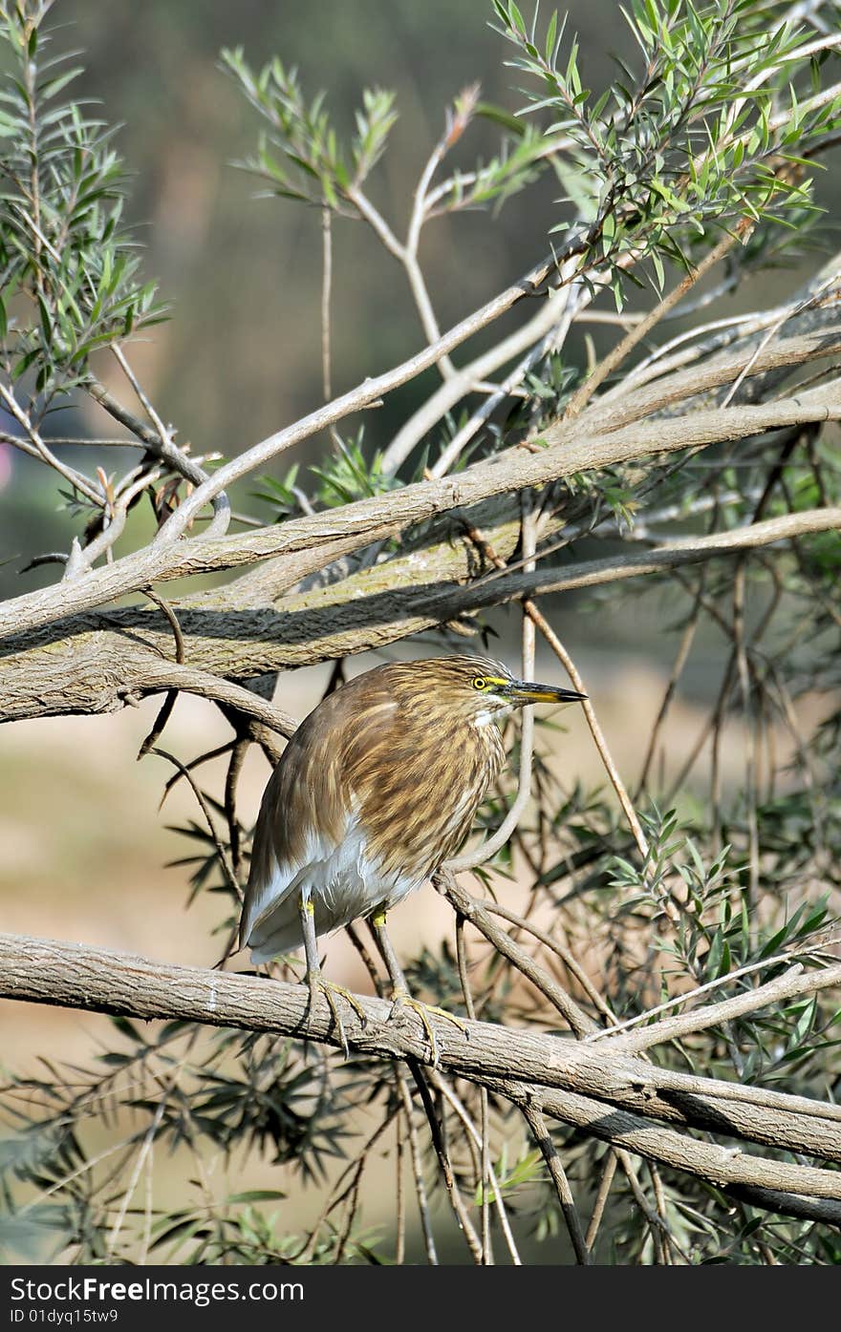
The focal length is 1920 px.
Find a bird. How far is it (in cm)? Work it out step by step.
Position in the image: (375, 808)
Opposite edges: (267, 960), (475, 656)
Apparent size = sqrt((475 - 267)^2 + (960 - 656)^2) = 368 px
Actual size ≈ 29.0 cm
Depth = focal length * actual size / apparent size = 1920 * 29.0 / 368 = 151.3 cm
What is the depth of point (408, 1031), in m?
1.333
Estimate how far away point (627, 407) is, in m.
1.599
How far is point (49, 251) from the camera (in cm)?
149.8
